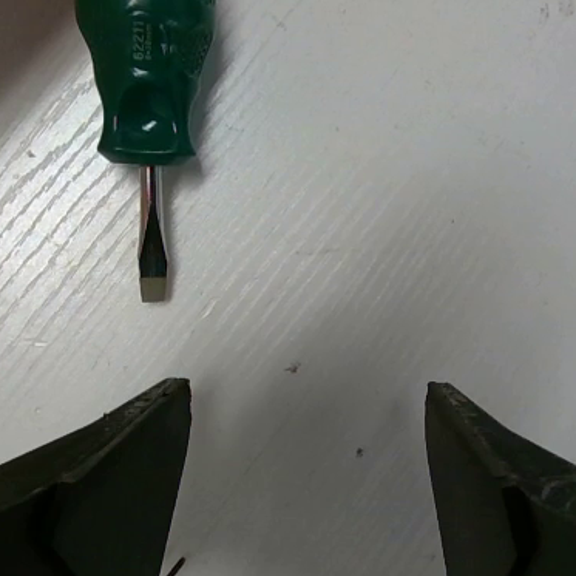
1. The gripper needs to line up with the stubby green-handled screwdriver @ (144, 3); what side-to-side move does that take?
The horizontal offset in the image from the tool tip to the stubby green-handled screwdriver @ (144, 3) is 3.8cm left.
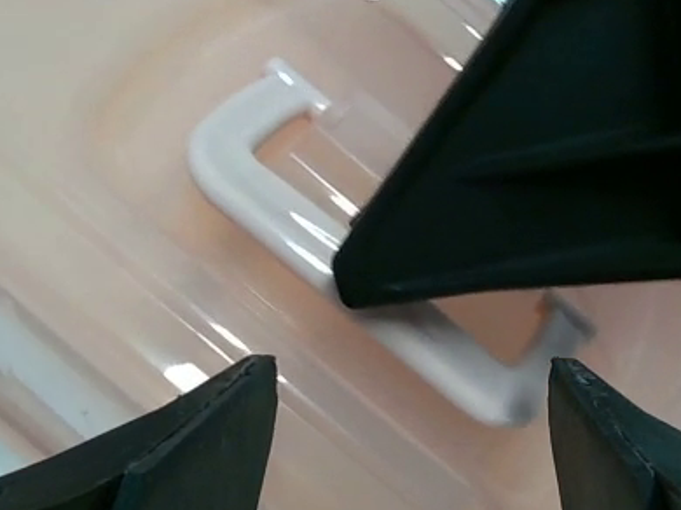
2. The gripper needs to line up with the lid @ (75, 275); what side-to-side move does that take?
The horizontal offset in the image from the tool tip to the lid @ (75, 275) is 11.0cm left.
